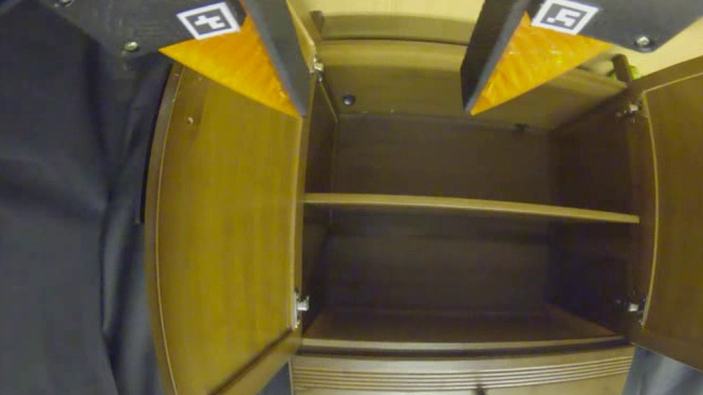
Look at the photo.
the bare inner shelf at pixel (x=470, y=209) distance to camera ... 44.6 cm
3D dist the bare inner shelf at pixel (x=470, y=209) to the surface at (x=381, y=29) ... 39.3 cm
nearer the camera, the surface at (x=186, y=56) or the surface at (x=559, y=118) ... the surface at (x=186, y=56)
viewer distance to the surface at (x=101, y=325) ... 79.2 cm
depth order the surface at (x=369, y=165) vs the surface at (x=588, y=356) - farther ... the surface at (x=369, y=165)
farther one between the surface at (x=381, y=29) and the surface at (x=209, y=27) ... the surface at (x=381, y=29)
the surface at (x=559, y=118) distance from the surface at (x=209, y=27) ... 78.7 cm
